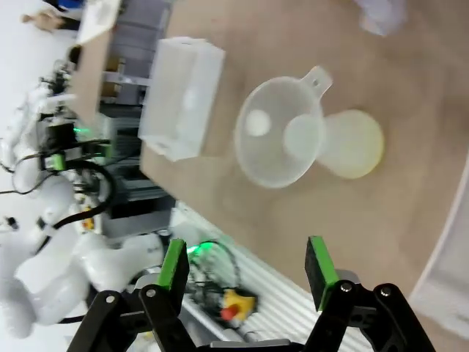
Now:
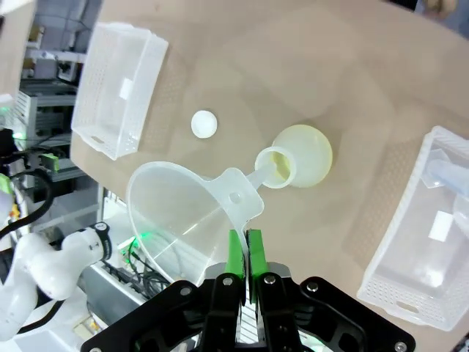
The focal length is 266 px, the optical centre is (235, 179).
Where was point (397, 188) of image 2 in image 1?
[456, 176]
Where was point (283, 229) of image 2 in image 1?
[336, 230]
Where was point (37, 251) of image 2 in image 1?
[95, 247]
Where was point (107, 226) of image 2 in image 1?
[170, 233]
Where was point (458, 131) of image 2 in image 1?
out of view
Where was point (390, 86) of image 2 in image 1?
[434, 63]
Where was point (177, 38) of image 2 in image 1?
[232, 47]
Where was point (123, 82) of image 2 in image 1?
[187, 93]
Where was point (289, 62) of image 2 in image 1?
[333, 54]
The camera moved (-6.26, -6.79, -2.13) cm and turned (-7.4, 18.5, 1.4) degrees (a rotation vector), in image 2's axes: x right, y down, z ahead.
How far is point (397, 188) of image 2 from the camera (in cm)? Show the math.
Match in image 1: (456, 176)
Lens distortion: too large to triangulate
Depth by eye ≈ 38.4 cm
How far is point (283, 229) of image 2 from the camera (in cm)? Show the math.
Match in image 1: (336, 230)
Lens distortion: too large to triangulate
Depth by eye ≈ 48.4 cm
